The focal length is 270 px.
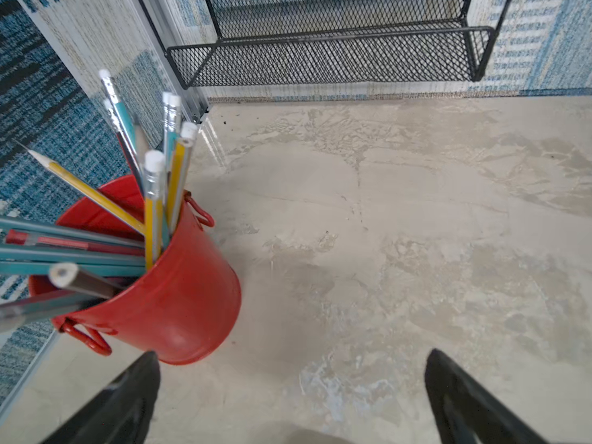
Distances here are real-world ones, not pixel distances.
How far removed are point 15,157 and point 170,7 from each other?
24.3cm

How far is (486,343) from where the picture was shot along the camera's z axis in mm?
198

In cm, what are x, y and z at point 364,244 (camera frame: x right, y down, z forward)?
(6.4, 1.9, 25.7)

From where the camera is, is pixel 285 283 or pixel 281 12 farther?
pixel 281 12

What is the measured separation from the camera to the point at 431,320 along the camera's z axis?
0.695ft

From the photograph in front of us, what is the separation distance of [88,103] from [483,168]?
0.463 metres

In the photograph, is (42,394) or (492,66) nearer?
(42,394)

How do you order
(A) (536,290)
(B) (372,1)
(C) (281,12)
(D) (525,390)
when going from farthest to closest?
(C) (281,12)
(B) (372,1)
(A) (536,290)
(D) (525,390)

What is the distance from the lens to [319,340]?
21.7cm

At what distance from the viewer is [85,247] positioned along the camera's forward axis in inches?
5.77

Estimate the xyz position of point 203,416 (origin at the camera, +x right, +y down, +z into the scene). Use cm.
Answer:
(-6.7, 13.1, 20.2)

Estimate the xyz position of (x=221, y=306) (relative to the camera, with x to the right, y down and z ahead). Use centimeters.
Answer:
(-5.9, 6.1, 21.4)

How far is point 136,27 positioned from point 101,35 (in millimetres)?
46

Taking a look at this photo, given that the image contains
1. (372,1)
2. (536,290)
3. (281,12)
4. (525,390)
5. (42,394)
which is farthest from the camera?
(281,12)

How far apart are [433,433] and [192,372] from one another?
6.85 inches

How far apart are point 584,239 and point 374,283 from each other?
17.6 cm

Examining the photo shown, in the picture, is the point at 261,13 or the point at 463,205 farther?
the point at 261,13

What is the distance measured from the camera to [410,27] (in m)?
0.304

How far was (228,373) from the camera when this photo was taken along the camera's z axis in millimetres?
215

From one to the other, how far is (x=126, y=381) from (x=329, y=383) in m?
0.155

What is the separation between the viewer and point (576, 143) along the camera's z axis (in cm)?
28.3

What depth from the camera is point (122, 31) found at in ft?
1.115

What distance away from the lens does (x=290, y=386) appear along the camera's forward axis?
20.3 cm
